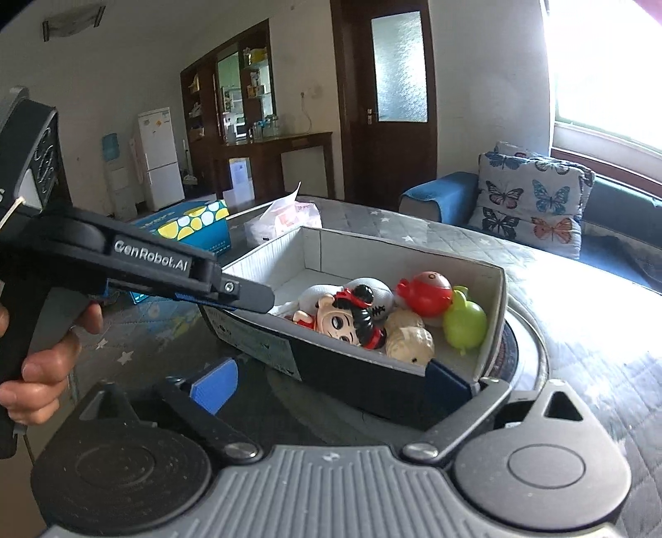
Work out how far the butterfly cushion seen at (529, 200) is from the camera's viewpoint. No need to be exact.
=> 1257 mm
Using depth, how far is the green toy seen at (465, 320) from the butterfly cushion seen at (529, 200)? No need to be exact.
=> 1384 mm
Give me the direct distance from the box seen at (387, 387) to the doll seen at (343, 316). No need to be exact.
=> 79 mm
